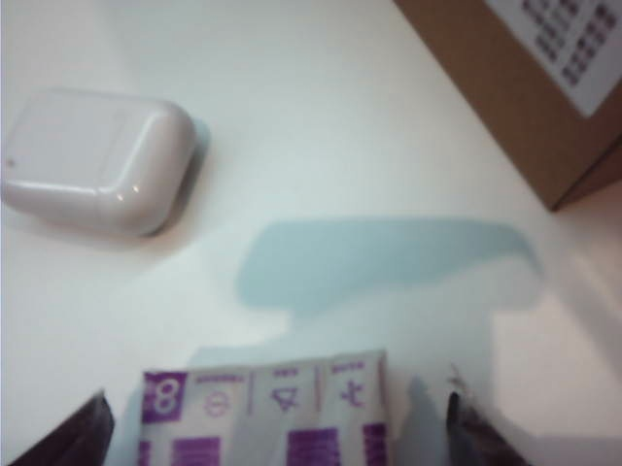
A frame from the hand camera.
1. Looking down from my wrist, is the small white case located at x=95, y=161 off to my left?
yes
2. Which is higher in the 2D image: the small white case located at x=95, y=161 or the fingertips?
the small white case located at x=95, y=161
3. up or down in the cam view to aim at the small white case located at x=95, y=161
up
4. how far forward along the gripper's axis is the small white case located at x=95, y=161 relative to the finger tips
50 mm
